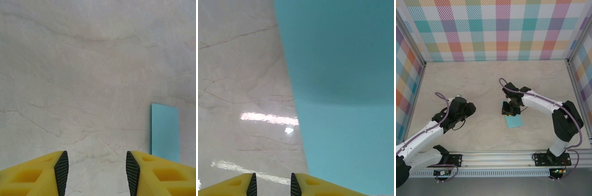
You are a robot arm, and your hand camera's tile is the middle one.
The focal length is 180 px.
the paper at (357,93) left-right relation to gripper - Right
the paper at (357,93) offset from the fingertips along pointing direction - 51 mm
Wrist-cam up/down from the gripper's centerline toward the paper at (357,93) - Up
